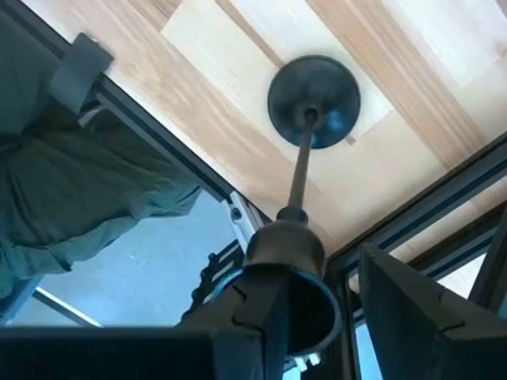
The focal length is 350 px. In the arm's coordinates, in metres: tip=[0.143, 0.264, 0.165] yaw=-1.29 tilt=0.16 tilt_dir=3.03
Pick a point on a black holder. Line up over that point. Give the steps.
Black holder: at (312, 100)
Spot straight below the gripper: (328, 258)
Offset right in the image ≈ -0.008 m
Offset up in the image ≈ 0.009 m
Image right, in the arm's axes = (cos(yaw), sin(yaw)) = (cos(-1.29), sin(-1.29)) = (0.277, -0.961)
Image up, in the arm's axes = (-sin(yaw), cos(yaw)) = (0.961, 0.277)
Move = offset right · image right + offset up · image up = -0.008 · (0.277, -0.961) + 0.009 · (0.961, 0.277) = (0.006, 0.010) m
Goal = tip + move = (0.143, 0.264) + (0.006, 0.010) = (0.149, 0.274) m
Length of the move = √(0.006² + 0.010²) = 0.012 m
Lined up before the move (within 0.02 m)? 0.012 < 0.02, so yes
